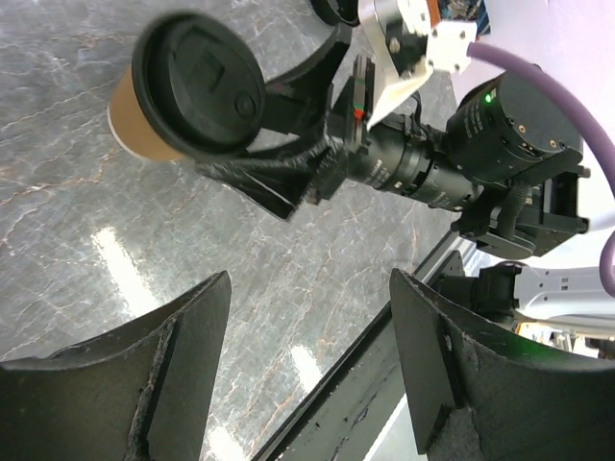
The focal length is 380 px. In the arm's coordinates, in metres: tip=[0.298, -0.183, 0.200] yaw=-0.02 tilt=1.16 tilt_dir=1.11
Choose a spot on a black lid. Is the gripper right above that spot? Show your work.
Black lid: at (197, 76)
Spot straight below the gripper: (133, 274)
Offset right in the image ≈ -0.009 m (as if seen from straight overhead; perspective puts the point's pixel right of the landing spot)
Offset up in the image ≈ 0.113 m
Image right, in the arm's axes = (cos(yaw), sin(yaw)) = (cos(-0.02), sin(-0.02)) = (1.000, -0.020)
Image up, in the arm's axes = (-sin(yaw), cos(yaw)) = (0.020, 1.000)
Move = offset right × image right + offset up × image up = -0.009 × (1.000, -0.020) + 0.113 × (0.020, 1.000) = (-0.007, 0.113) m
New position = tip + move = (0.298, -0.183) + (-0.007, 0.113) = (0.291, -0.070) m
Length of the move = √((-0.007)² + 0.113²) = 0.113 m
Lined up (within 0.02 m)? 0.113 ≥ 0.02, so no
